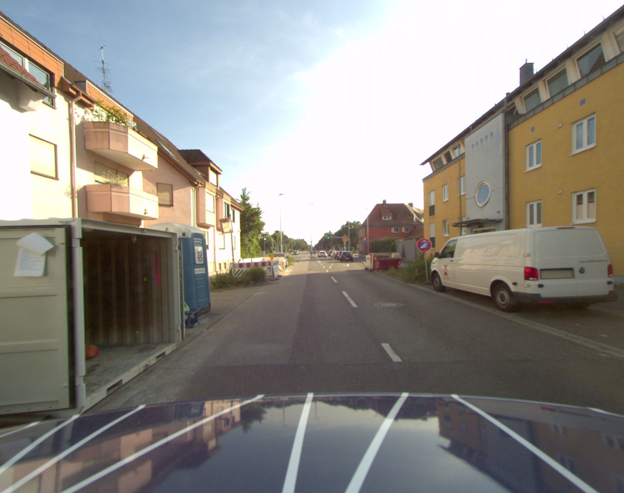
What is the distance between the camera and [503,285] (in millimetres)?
6404

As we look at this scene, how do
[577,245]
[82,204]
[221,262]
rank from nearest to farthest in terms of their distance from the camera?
[577,245] < [82,204] < [221,262]

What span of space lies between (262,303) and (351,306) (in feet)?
9.59

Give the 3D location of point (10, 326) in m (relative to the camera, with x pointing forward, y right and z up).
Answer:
(2.47, -2.68, -0.71)

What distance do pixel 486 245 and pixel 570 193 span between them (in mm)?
7602

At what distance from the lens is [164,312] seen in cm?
441

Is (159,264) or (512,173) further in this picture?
(512,173)

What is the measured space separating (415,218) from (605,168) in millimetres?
43687

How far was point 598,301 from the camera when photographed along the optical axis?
565 centimetres

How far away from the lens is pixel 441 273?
9.43 m

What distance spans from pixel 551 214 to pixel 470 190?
5.83 meters

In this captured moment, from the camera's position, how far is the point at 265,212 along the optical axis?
38269mm

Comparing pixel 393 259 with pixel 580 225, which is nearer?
pixel 580 225

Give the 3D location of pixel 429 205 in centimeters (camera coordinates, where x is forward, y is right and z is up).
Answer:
(2512, 1052, 362)

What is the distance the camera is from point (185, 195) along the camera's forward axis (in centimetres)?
1835

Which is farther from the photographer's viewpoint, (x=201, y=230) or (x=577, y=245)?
(x=201, y=230)

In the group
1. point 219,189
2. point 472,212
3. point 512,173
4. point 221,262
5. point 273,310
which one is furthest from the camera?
point 219,189

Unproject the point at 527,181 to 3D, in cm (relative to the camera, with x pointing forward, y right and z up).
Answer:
(1370, 1044, 315)

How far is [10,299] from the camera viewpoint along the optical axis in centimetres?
243

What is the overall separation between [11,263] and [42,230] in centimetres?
1194

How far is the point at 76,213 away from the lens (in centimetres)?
1187

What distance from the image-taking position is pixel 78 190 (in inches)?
474

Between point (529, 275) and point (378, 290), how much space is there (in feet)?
20.0
